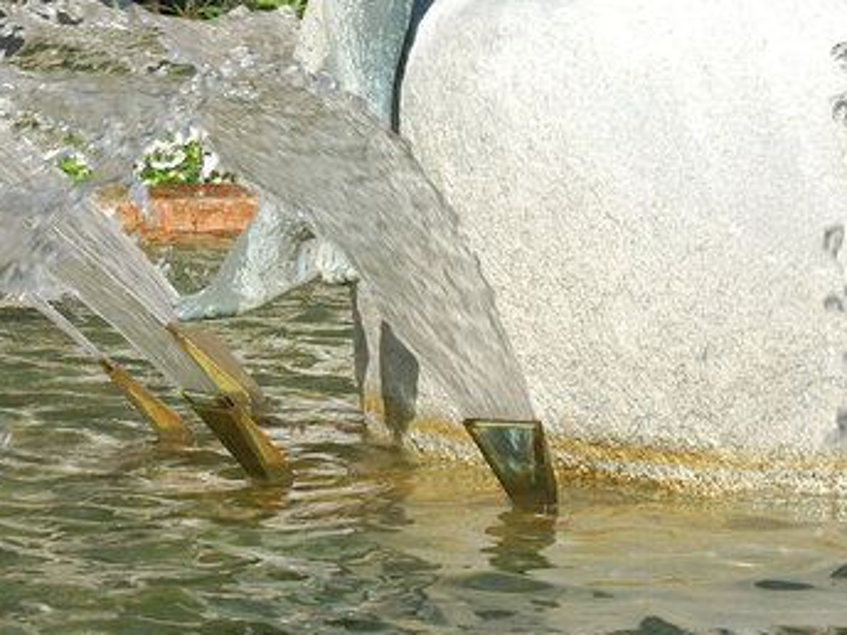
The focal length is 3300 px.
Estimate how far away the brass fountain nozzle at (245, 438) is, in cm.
542.6
